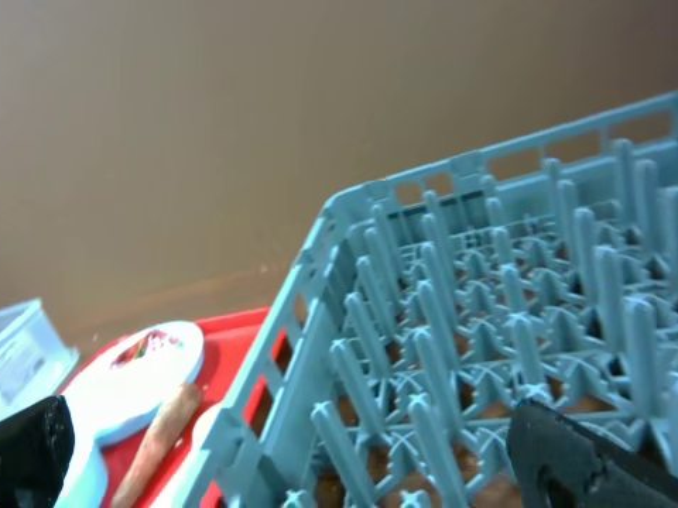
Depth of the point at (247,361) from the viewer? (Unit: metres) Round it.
About 0.29 metres from the camera.
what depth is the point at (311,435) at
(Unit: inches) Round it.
The point at (311,435) sits about 13 inches away.
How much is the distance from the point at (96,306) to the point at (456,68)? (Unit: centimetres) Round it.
roughly 69 centimetres
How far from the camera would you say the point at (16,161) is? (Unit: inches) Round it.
Estimated at 26 inches.
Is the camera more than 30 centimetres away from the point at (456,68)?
yes
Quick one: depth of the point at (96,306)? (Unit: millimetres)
Estimated at 777 millimetres.
